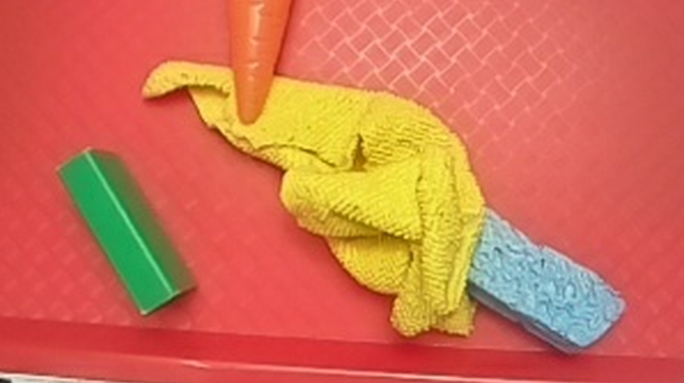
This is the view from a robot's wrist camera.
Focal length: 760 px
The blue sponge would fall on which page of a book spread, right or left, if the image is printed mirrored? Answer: left
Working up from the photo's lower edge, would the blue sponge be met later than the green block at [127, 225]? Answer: no
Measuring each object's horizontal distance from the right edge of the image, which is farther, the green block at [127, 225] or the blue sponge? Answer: the green block
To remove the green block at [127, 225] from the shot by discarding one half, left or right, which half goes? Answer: left
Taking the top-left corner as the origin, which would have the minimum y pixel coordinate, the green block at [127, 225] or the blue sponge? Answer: the green block
